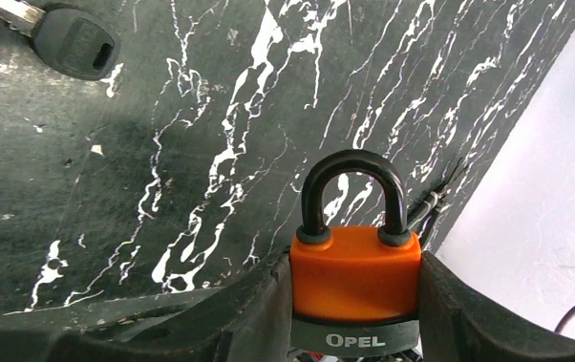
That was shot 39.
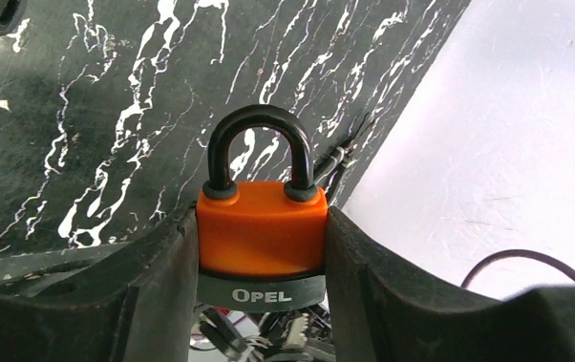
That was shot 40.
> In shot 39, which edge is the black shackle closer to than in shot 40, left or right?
right
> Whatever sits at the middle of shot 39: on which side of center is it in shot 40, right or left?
left
